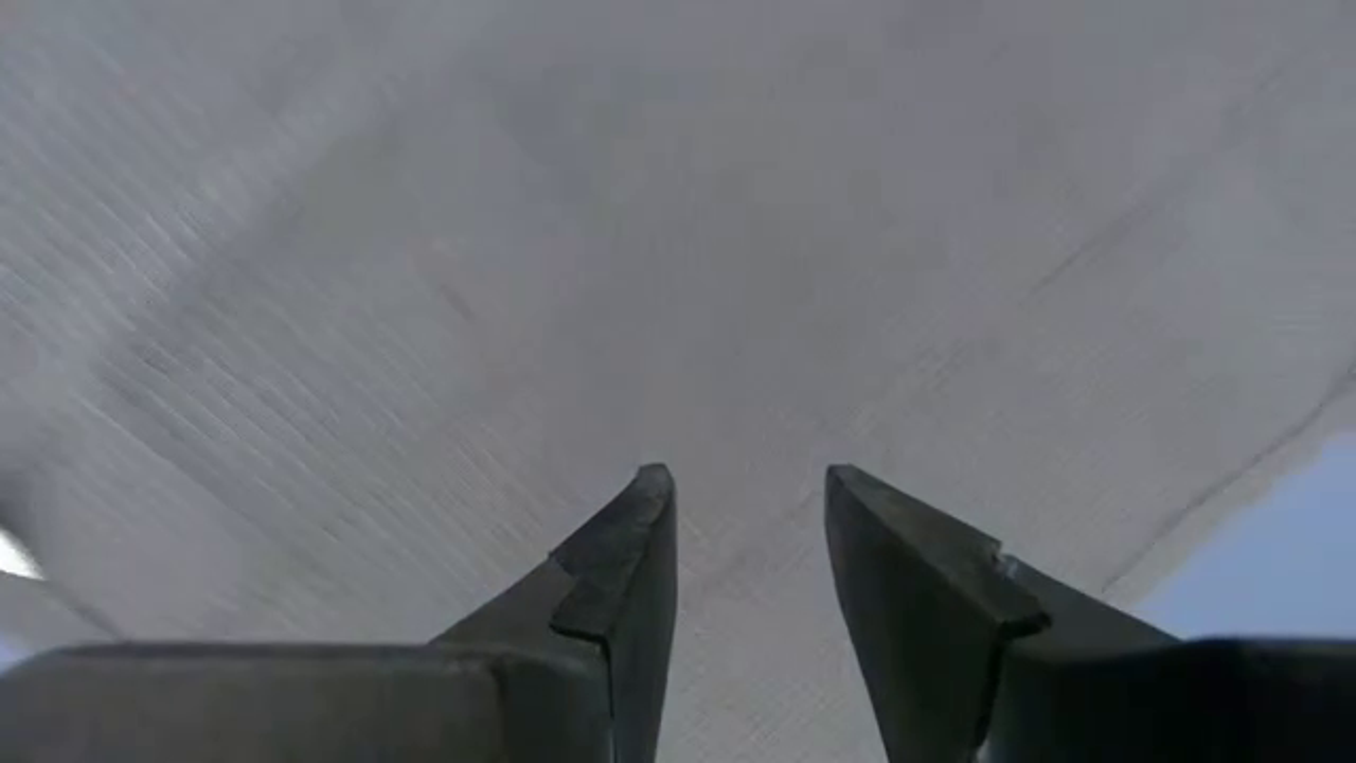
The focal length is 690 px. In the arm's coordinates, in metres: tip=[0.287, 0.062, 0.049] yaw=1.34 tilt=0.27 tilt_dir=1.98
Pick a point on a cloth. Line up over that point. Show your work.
Cloth: pixel (746, 509)
Going straight down, the gripper lands at: (679, 430)
Gap right in the picture ≈ 0.017 m
Gap up in the picture ≈ -0.022 m
Picture right, in the arm's axes = (cos(yaw), sin(yaw)) = (cos(1.34), sin(1.34)) = (0.229, 0.973)
Picture up, in the arm's axes = (-sin(yaw), cos(yaw)) = (-0.973, 0.229)
Move = gap right · picture right + gap up · picture up = 0.017 · (0.229, 0.973) + (-0.022) · (-0.973, 0.229) = (0.025, 0.012) m
Goal = tip + move = (0.287, 0.062) + (0.025, 0.012) = (0.312, 0.074) m
Distance to move = √(0.025² + 0.012²) = 0.028 m
Lined up before moving (within 0.02 m)? 0.028 ≥ 0.02, so no
